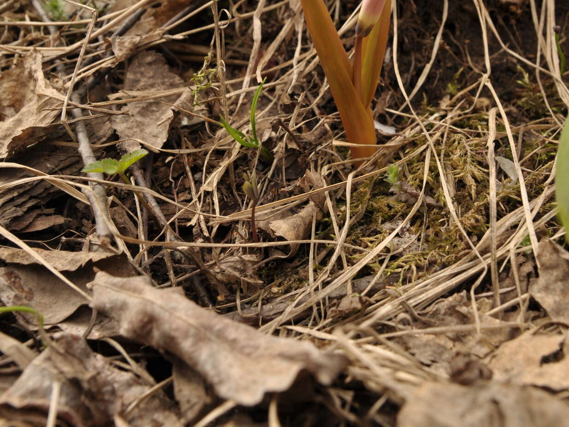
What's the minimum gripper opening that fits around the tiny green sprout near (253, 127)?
0.009 metres
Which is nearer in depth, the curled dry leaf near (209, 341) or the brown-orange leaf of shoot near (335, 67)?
the curled dry leaf
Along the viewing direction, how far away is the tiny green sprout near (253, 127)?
0.202 metres
